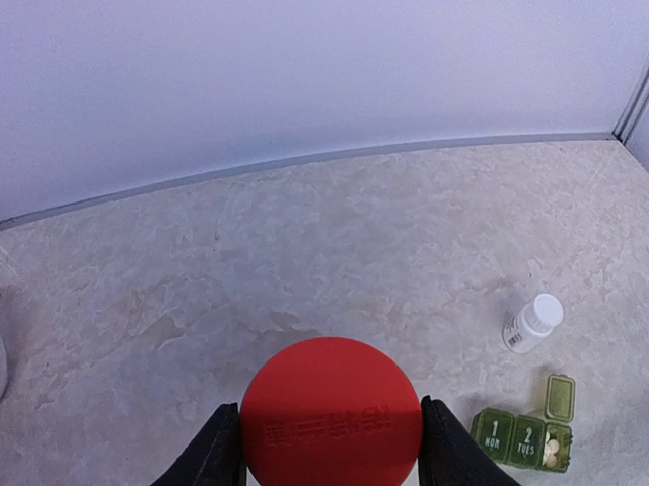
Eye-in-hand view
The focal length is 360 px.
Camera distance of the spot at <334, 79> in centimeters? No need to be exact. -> It's roughly 40 centimetres from the lens.
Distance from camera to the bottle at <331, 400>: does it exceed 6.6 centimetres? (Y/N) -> Y
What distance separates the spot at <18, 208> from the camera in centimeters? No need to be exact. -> It's about 41 centimetres away.
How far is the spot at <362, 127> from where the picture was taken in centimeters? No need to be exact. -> Looks like 46 centimetres.
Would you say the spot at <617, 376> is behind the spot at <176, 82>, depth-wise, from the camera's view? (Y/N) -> N
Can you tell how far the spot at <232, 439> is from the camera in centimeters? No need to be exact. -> The camera is 8 centimetres from the spot at <232, 439>.
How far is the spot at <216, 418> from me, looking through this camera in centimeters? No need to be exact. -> It's 8 centimetres away.
